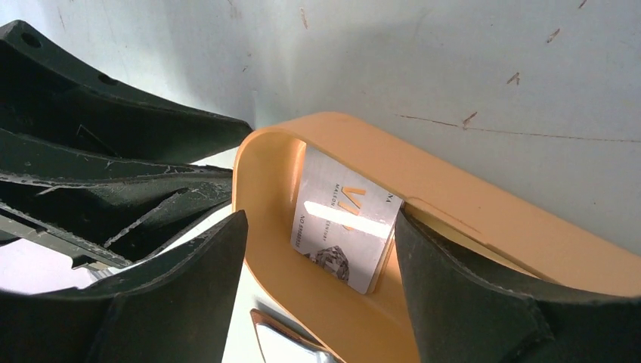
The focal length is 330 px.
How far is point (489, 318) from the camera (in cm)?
6.6
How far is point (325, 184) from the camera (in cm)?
16.4
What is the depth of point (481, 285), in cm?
7.1
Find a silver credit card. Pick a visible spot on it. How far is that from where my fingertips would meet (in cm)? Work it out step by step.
Where the fingertips would meet: at (319, 218), depth ~ 14.9 cm
Silver credit card: at (345, 208), depth ~ 16.2 cm
Forward = object depth - fingertip depth = 16.2 - 14.9 = 1.3 cm
Right of the fingertips ~ 1.3 cm
Down from the fingertips ~ -0.4 cm
Distance = sqrt(forward**2 + right**2 + down**2) = sqrt(1.3**2 + 1.3**2 + (-0.4)**2) = 1.9 cm
